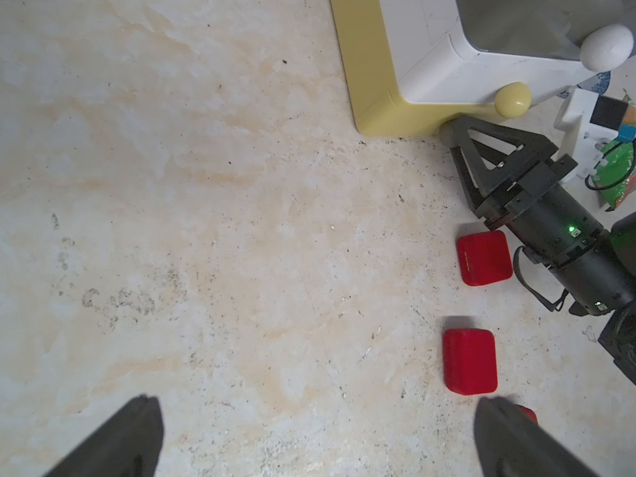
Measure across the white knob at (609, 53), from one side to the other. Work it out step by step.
Real size ≈ 2.9 cm
Opposite edges: (597, 29), (616, 67)
Size in the image = √((616 - 597)² + (67 - 29)²) = 42 px
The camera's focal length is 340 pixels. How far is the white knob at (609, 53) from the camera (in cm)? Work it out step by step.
Distance = focal length · real size / size in the image = 340 · 2.9 / 42 = 23.5 cm
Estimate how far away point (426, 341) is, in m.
0.365
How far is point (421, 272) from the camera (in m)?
0.379
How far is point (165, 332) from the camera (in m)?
0.261
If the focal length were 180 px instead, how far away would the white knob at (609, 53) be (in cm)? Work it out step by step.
Distance = focal length · real size / size in the image = 180 · 2.9 / 42 = 12.4 cm
